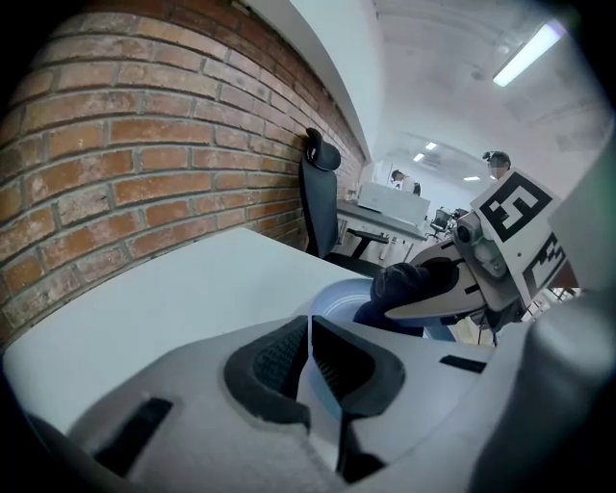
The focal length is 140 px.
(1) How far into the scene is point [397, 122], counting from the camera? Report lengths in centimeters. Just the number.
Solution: 181.6
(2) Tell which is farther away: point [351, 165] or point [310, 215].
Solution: point [351, 165]
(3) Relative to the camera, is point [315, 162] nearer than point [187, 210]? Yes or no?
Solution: no
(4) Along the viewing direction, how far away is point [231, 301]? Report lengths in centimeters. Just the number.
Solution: 21.6
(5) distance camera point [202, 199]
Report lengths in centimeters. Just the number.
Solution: 32.2
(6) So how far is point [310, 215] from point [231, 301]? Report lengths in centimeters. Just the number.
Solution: 41.9
